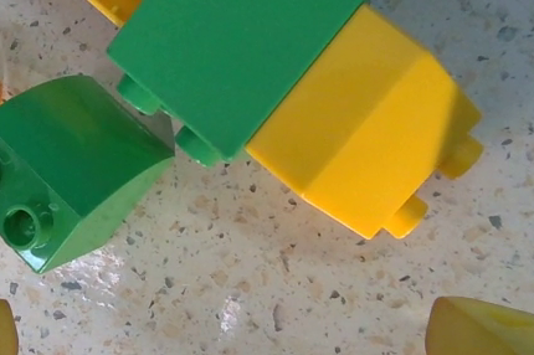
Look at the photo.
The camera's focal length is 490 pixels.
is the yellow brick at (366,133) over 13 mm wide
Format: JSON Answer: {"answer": true}
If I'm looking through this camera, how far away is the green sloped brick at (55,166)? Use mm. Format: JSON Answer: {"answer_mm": 99}
